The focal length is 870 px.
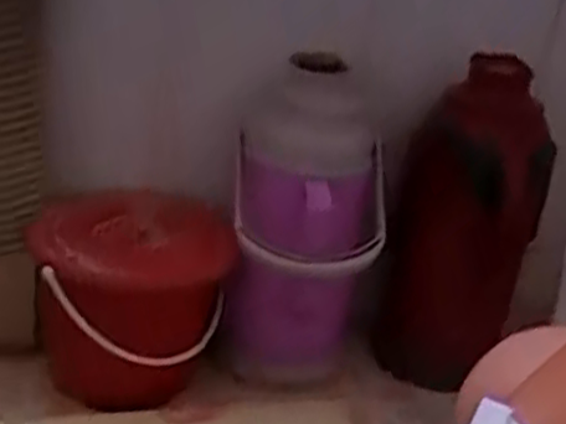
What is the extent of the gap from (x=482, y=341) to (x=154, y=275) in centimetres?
40.2

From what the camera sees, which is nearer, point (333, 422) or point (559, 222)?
point (333, 422)

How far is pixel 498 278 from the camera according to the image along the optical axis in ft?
3.428

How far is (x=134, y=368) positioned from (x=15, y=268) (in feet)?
0.831

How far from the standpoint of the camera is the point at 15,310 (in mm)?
1192

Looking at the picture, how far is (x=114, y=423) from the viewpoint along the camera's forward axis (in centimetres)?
95.1

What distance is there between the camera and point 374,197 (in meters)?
0.946

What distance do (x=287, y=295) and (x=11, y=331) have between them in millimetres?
438

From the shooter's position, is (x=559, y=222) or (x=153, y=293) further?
(x=559, y=222)

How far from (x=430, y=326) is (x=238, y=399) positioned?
241 mm

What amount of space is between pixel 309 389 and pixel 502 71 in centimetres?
42.5

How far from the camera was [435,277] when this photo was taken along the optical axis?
1.026 metres

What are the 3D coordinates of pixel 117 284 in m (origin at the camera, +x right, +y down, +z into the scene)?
(-0.171, 0.075, 0.891)

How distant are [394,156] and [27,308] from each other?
1.888 ft

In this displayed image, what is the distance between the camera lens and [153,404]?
99.3cm

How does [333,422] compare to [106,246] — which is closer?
[106,246]

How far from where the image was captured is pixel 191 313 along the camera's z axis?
1.019 metres

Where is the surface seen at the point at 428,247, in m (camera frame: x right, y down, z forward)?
(0.168, 0.041, 1.017)

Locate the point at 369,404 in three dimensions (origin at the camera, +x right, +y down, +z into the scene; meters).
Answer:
(0.101, 0.226, 1.028)

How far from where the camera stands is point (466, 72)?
3.198 ft

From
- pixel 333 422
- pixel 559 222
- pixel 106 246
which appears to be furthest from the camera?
pixel 559 222

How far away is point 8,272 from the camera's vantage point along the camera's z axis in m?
1.089

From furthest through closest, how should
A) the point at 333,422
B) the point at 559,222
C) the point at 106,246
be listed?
1. the point at 559,222
2. the point at 333,422
3. the point at 106,246
